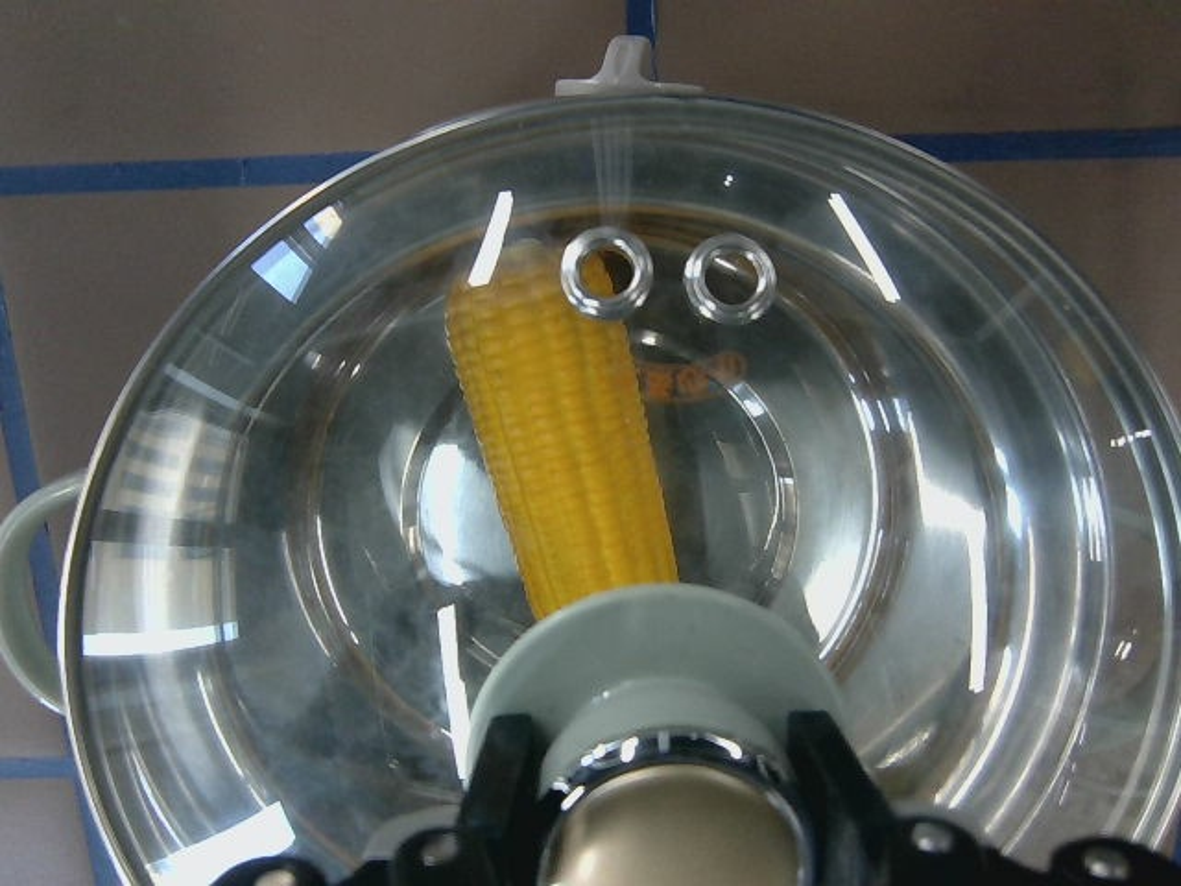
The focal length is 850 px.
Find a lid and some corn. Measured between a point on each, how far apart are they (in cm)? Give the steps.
Lid: at (892, 434), depth: about 25.3 cm
Corn: at (547, 373), depth: about 22.5 cm
Difference in the image plane: about 10.2 cm
Depth difference = 25.3 - 22.5 = 2.8 cm
Total distance = sqrt(difference in the image plane^2 + depth difference^2) = sqrt(10.2^2 + 2.8^2) = 10.6 cm
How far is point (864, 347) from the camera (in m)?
0.24
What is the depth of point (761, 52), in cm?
29.5
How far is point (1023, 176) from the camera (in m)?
0.31
